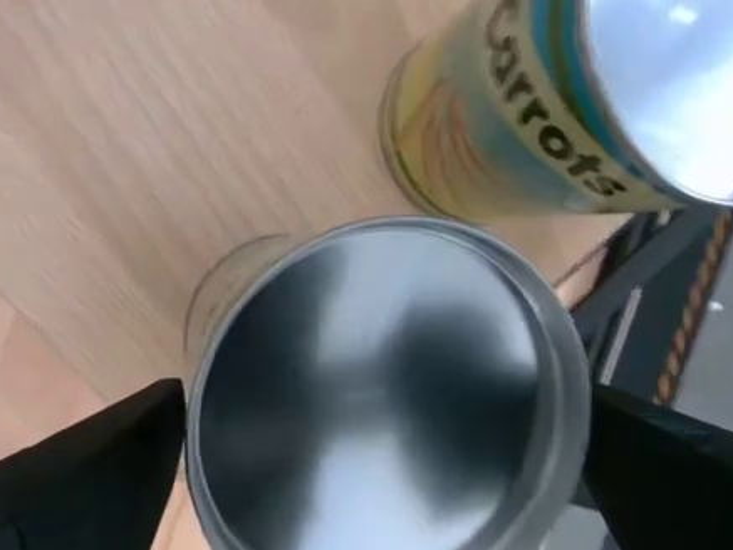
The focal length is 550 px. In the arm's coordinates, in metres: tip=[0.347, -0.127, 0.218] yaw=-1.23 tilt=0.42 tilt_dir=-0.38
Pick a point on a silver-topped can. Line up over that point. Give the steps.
Silver-topped can: pixel (376, 403)
Where the gripper would land: (381, 398)
Offset right in the image ≈ -0.005 m
Offset up in the image ≈ 0.001 m
Image right, in the arm's axes = (cos(yaw), sin(yaw)) = (cos(-1.23), sin(-1.23)) = (0.334, -0.942)
Image up, in the arm's axes = (-sin(yaw), cos(yaw)) = (0.942, 0.334)
Move = offset right * image right + offset up * image up = -0.005 * (0.334, -0.942) + 0.001 * (0.942, 0.334) = (-0.001, 0.005) m
Target = tip + move = (0.347, -0.127) + (-0.001, 0.005) = (0.346, -0.122) m
Distance to move = sqrt((-0.001)^2 + 0.005^2) = 0.005 m
Lined up to begin with (within 0.02 m)? 0.005 < 0.02, so yes
